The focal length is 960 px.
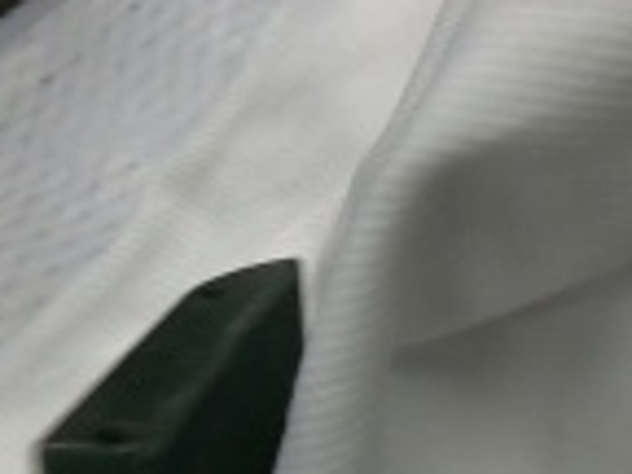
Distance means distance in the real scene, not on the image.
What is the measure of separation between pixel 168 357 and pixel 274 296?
0.013 m

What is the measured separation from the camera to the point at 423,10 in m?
0.194

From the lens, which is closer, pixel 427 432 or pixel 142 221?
pixel 427 432

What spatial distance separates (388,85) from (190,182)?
4.0cm

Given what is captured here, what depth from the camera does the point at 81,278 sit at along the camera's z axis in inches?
6.99

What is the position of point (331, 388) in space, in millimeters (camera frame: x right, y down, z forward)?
(1, 12, 78)

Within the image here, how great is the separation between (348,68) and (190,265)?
4.9cm

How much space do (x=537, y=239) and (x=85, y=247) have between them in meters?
0.125

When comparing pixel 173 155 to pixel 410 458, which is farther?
pixel 173 155

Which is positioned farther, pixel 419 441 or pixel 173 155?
pixel 173 155

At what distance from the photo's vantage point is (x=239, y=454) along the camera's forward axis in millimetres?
83

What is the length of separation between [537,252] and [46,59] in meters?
0.169

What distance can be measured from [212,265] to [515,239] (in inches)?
4.06

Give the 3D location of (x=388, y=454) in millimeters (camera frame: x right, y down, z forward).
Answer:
(6, 18, 81)

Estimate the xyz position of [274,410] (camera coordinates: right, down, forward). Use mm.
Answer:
(-3, 16, 90)

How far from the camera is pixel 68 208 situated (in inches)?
7.53

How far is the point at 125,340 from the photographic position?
0.528 ft

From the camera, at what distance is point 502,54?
2.62 inches

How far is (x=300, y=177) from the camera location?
176 mm

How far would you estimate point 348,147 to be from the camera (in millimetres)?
177

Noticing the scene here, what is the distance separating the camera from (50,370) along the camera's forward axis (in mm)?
158
